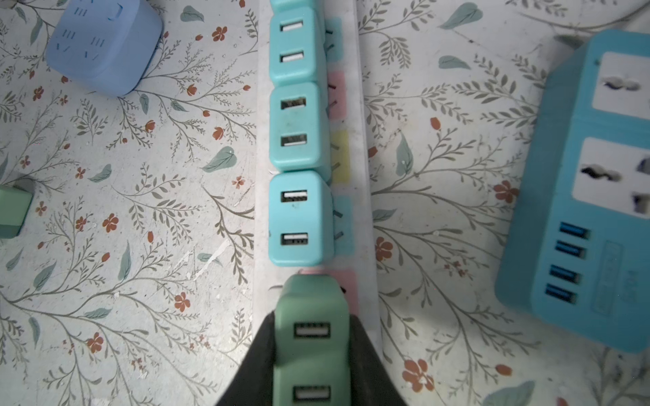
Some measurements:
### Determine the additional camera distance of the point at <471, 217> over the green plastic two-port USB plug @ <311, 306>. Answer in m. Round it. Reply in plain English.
by 0.08 metres

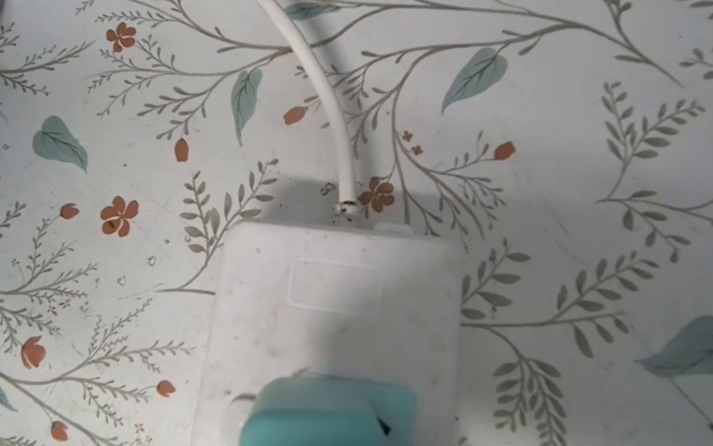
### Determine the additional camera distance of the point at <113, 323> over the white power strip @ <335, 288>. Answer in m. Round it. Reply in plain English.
by 0.03 metres

